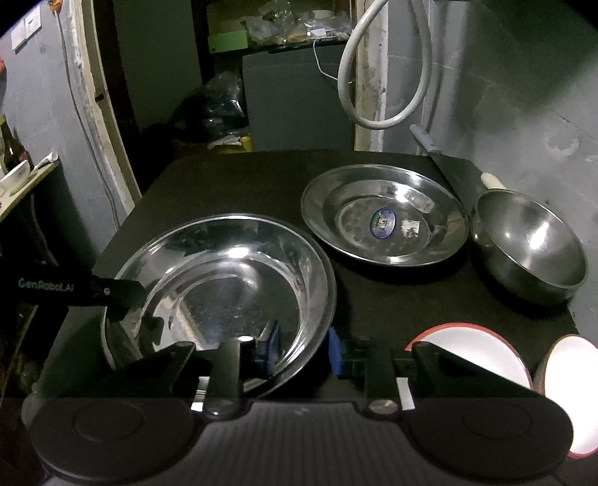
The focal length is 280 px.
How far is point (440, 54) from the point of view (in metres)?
0.375

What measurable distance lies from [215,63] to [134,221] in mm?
1668

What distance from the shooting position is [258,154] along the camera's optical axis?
1.257ft

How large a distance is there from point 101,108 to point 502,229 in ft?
2.949

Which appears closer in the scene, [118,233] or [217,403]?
[217,403]

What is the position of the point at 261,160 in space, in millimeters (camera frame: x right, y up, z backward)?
(-58, 135, -365)

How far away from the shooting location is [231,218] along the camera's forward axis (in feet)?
0.680

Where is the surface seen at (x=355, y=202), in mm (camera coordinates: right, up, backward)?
(54, 58, -278)

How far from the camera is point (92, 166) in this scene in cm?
63.2

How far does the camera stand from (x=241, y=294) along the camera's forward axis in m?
0.190

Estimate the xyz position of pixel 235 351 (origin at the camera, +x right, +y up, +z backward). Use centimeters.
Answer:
(-2.2, -3.0, -8.4)

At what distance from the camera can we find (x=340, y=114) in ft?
2.920

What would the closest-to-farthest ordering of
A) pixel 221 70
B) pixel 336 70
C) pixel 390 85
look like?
pixel 390 85 < pixel 336 70 < pixel 221 70

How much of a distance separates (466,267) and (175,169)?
1.300ft

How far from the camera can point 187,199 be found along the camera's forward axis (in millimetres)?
307

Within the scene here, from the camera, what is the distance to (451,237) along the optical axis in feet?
0.699

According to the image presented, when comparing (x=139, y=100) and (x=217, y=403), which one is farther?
(x=139, y=100)

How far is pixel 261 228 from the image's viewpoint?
0.206 meters

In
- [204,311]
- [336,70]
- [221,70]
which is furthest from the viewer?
[221,70]

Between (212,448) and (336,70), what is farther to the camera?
(336,70)

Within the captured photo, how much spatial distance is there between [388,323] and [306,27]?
3.810 ft

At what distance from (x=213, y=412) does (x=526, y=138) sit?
36.9 cm

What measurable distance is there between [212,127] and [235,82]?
33.1 cm
